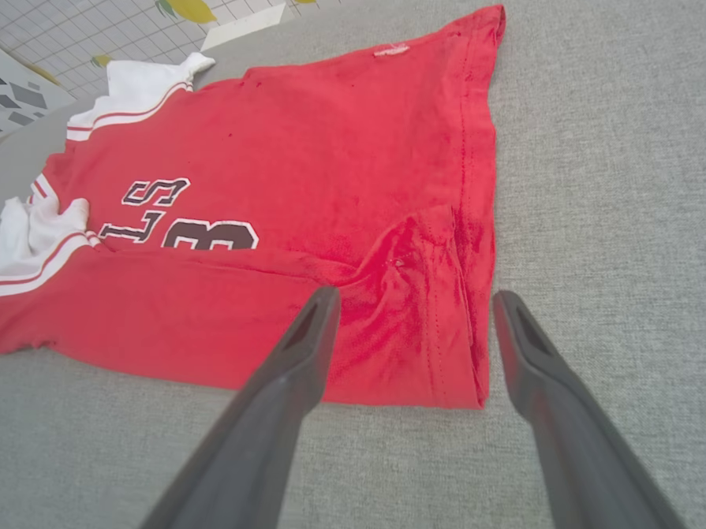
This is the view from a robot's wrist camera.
How far back from the lens is pixel (48, 358)?
Its depth is about 30.8 centimetres.

Which is farther from the spot the photo was taken from, pixel (115, 524) or pixel (647, 233)?
Pixel (115, 524) is deeper.

Would you say pixel (351, 493) or pixel (69, 276) is farther from the camera?
Pixel (69, 276), by depth.

please estimate depth for pixel (315, 70)
The depth is 29.9 centimetres.

What's the distance to pixel (285, 214) from the camera position?
That's 25.0 centimetres.

